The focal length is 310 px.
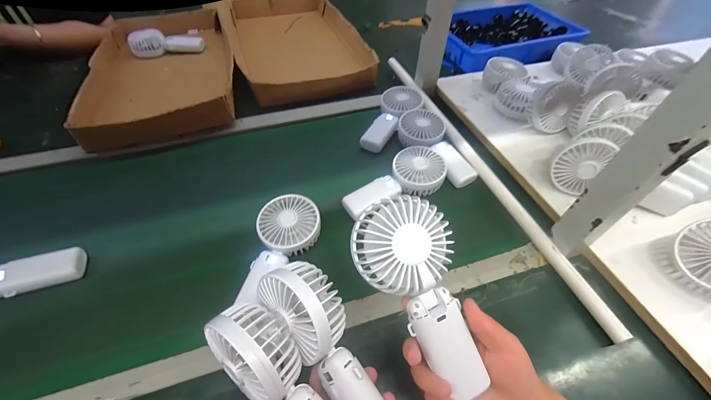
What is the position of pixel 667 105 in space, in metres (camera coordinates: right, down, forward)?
(0.273, -0.083, 0.267)

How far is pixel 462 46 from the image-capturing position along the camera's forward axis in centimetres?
73.2

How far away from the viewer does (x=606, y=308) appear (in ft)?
1.20

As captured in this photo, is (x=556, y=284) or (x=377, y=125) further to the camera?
(x=377, y=125)

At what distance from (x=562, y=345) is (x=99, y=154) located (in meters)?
0.80

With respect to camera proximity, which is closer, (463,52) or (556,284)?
(556,284)

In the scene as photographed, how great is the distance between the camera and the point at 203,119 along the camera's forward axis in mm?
589

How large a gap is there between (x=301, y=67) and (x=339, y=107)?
19.5 cm

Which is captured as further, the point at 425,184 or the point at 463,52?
the point at 463,52

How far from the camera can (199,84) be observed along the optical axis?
2.120 feet

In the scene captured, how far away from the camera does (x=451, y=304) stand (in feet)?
0.87

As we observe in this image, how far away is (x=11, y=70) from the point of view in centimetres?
74.5

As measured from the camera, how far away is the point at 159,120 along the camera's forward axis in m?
0.56

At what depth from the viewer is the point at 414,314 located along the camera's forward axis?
26.1 centimetres

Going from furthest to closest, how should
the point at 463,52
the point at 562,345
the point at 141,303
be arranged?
the point at 463,52 → the point at 141,303 → the point at 562,345

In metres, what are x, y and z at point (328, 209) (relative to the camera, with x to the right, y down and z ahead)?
(-0.043, 0.015, 0.483)

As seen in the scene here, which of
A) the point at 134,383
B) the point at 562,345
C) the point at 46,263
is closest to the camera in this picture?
the point at 134,383

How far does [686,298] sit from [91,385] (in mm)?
695

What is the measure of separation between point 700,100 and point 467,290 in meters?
0.28

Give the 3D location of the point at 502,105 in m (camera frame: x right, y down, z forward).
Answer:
(0.286, -0.184, 0.596)

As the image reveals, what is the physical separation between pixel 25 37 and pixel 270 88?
2.179 feet

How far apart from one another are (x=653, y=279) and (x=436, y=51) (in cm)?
50.9

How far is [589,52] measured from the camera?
671 millimetres
